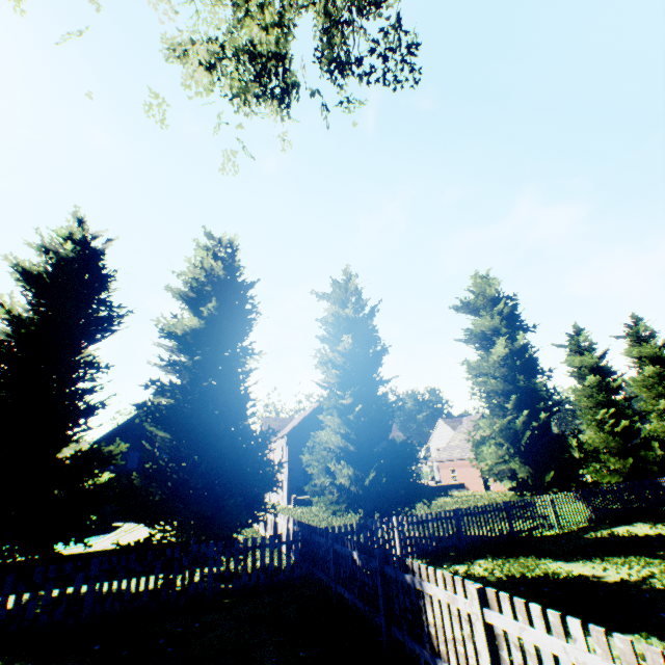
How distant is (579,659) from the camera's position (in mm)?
2717

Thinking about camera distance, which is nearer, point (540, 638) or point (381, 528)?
point (540, 638)

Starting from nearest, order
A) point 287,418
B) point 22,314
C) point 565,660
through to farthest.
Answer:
point 565,660
point 22,314
point 287,418

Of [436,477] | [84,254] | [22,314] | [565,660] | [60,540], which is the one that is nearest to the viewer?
[565,660]

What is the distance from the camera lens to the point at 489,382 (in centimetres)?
1772

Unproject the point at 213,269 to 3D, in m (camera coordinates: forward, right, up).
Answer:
(12.43, -4.45, 2.35)

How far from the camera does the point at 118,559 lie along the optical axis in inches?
346

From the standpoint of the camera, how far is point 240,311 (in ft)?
40.9

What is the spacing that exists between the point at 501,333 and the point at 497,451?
6.34m

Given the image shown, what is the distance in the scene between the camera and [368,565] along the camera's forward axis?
20.6 feet

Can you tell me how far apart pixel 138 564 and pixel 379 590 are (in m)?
5.82

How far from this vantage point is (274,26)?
5578 millimetres

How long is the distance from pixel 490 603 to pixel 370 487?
32.9 ft

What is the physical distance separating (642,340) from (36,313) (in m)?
36.2

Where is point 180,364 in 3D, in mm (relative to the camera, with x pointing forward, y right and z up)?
(11156, -5107, -1063)

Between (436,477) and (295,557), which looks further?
(436,477)

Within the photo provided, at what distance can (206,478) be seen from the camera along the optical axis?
10.2 metres

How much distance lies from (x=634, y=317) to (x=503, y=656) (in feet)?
103

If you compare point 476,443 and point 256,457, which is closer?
point 256,457

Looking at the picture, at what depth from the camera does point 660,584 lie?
23.9 feet

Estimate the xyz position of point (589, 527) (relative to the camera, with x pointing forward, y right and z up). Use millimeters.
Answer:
(13359, 10333, -7828)

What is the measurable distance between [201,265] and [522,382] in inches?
630

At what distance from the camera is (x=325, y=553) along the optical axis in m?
8.42
